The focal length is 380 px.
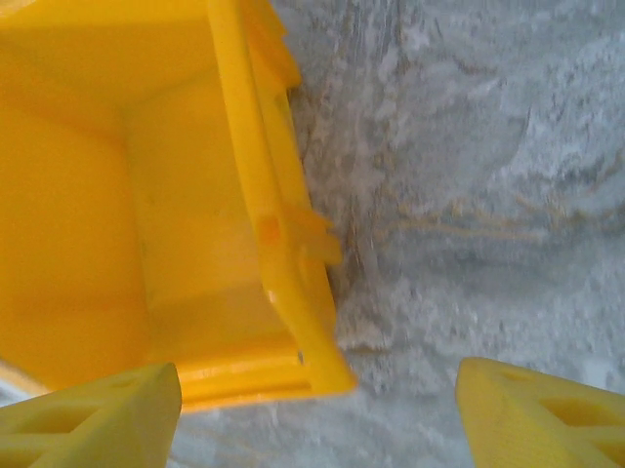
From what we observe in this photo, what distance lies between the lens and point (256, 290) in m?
0.185

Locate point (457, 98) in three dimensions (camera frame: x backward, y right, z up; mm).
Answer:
(-169, 64, 60)

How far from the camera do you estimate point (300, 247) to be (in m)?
0.125

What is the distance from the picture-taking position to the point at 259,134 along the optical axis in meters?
0.114

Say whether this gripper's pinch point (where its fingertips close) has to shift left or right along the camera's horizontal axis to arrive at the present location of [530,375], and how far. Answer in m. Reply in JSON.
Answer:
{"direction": "right", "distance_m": 0.044}

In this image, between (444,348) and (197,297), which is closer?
(444,348)

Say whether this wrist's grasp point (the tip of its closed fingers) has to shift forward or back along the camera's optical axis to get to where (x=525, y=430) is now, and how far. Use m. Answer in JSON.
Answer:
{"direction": "back", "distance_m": 0.028}

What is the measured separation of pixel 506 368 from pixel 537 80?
5.21 inches

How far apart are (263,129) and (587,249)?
132 mm

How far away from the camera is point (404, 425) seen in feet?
0.531

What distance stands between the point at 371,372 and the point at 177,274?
110 mm

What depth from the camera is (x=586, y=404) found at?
0.070m

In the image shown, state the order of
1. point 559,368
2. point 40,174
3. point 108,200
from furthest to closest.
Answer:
point 108,200 > point 40,174 > point 559,368

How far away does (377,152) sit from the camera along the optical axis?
17.7 centimetres

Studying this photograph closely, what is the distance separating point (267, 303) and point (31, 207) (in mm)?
111

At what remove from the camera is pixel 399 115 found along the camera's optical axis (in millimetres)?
176

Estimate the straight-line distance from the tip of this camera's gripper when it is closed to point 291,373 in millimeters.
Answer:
47

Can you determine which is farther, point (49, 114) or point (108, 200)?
point (108, 200)

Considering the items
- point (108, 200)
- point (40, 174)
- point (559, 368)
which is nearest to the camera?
point (559, 368)

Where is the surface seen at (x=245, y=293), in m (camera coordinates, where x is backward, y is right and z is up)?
(-0.187, -0.033, -0.029)

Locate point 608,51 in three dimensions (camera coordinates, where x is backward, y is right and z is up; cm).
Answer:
(-15.2, 11.9, 7.4)

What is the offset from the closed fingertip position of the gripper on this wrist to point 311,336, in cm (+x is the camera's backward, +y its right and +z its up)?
(-2.7, -0.2, 0.3)

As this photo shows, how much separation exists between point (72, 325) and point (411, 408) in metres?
0.155

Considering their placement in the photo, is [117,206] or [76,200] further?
[117,206]

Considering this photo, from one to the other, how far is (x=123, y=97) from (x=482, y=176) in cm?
18.1

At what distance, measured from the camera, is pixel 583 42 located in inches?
6.12

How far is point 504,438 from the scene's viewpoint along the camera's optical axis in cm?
7.2
